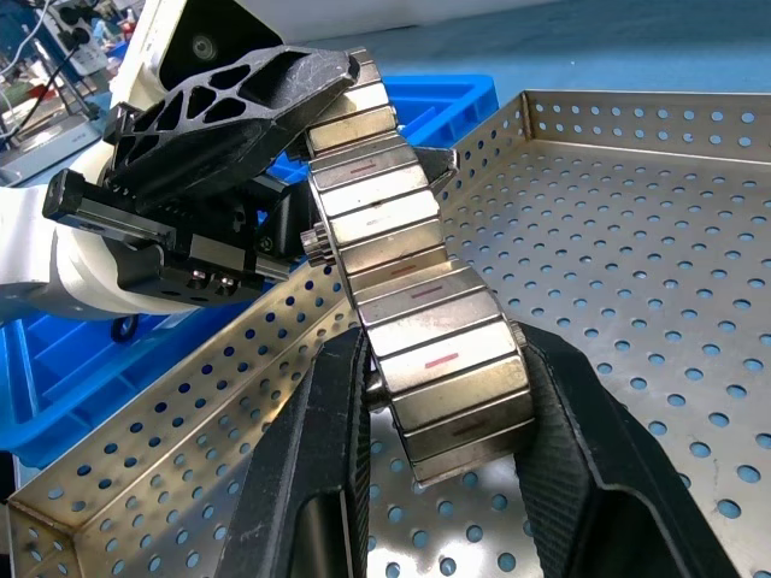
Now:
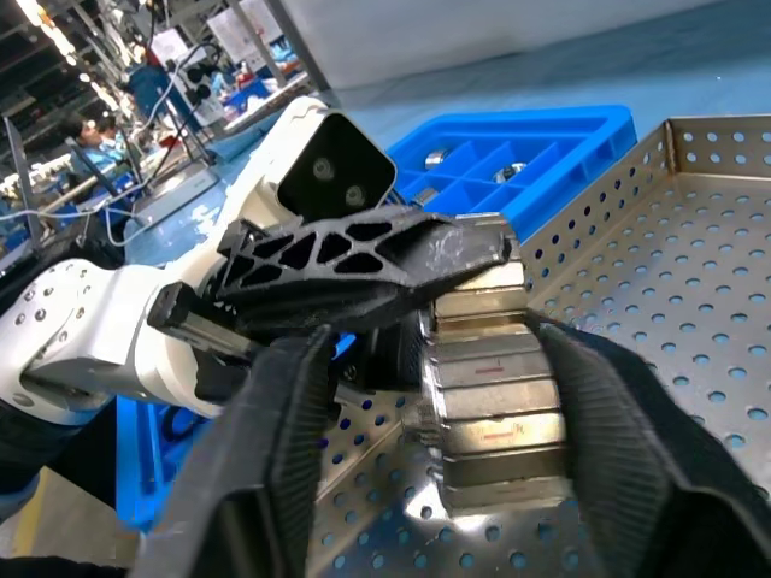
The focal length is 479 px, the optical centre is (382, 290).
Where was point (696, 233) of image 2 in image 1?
[541, 188]
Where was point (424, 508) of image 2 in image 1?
hidden
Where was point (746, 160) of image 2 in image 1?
[581, 130]
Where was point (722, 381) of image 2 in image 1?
[544, 301]
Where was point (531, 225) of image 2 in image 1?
hidden
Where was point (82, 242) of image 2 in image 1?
out of view
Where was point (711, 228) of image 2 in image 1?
[552, 184]
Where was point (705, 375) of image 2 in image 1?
[533, 297]
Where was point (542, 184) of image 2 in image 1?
[415, 139]
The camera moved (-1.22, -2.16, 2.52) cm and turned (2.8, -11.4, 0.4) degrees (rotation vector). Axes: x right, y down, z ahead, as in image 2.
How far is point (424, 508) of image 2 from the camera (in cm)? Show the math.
Match in image 1: hidden, so can't triangulate
Depth ≈ 21.9 cm
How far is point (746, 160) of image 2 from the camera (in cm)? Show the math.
Match in image 1: (581, 130)
Lens distortion: small
With the camera's turn undone = (581, 130) rotated by (-2.8, 11.4, -0.4) degrees = (699, 138)
Disparity in x = 699 − 746 = -47 px
Pixels from centre = 699 − 382 = 317 px
Depth = (focal length × move right − pixels from centre × move ahead) ÷ disparity = (479 × (-1.22) − 317 × 2.52) ÷ (-47) = (-584.38 − 798.84) ÷ (-47) = -1383.22 ÷ (-47) = 29.4 cm
